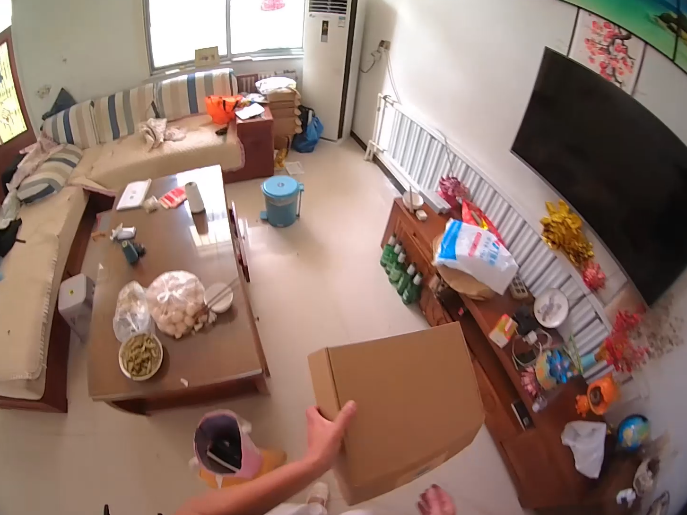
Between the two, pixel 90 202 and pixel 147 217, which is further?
pixel 90 202

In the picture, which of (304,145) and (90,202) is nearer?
(90,202)

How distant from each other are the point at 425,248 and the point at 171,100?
2537mm

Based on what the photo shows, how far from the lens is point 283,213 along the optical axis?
200.3cm

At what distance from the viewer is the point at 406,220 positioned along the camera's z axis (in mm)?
1721

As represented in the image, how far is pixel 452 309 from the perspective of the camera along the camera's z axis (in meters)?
1.463

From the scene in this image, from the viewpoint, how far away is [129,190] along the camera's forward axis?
1.439m

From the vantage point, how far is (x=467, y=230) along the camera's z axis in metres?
1.467

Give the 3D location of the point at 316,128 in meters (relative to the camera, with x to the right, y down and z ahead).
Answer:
(-0.253, -1.260, 2.645)

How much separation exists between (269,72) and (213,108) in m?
0.840

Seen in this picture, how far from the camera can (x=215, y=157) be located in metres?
2.074

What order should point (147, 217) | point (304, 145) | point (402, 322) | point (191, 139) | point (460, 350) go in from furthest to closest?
point (304, 145)
point (191, 139)
point (402, 322)
point (147, 217)
point (460, 350)

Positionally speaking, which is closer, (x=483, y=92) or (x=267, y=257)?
(x=483, y=92)

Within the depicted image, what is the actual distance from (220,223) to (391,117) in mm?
1720

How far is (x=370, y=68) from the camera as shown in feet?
7.541

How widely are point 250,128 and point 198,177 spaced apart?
2.270ft

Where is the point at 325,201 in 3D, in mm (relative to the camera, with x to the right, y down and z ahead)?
(-149, -459, 2351)

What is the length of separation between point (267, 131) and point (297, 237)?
2.913ft

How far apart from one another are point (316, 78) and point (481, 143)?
1.715 meters

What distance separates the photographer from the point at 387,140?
2.449m

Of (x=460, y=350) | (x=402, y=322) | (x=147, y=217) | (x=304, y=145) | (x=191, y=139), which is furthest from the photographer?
(x=304, y=145)

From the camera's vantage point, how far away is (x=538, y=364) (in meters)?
1.032

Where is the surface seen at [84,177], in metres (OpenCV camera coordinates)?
(-2.282, -0.699, 1.738)
